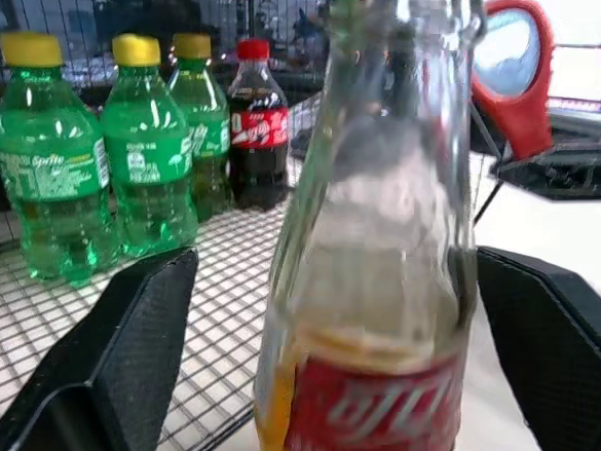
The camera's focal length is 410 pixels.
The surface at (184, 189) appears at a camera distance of 31.9 centimetres.
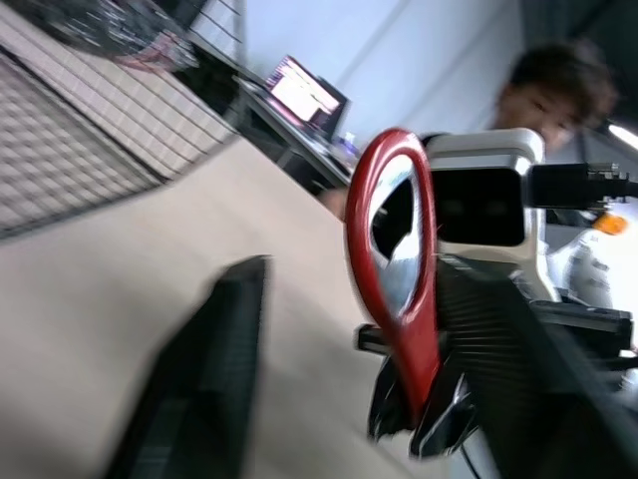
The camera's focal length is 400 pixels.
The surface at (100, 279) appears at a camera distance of 16.3 centimetres.
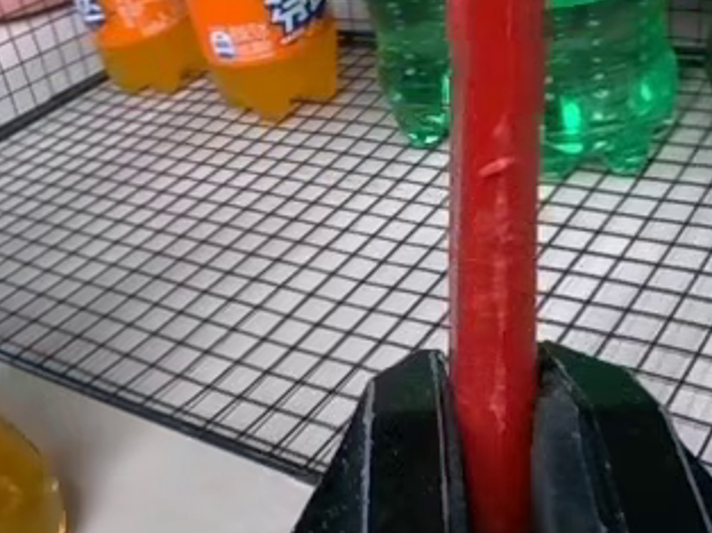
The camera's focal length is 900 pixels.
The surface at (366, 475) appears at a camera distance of 7.2 centimetres.
